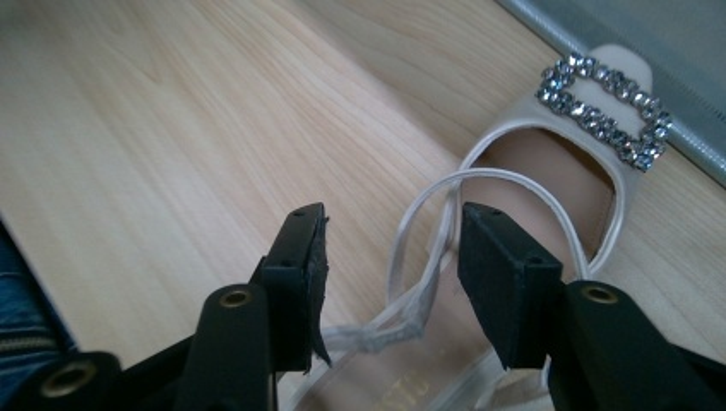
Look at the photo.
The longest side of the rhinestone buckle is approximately 2.6 inches.
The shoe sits 7.5 inches from the camera.
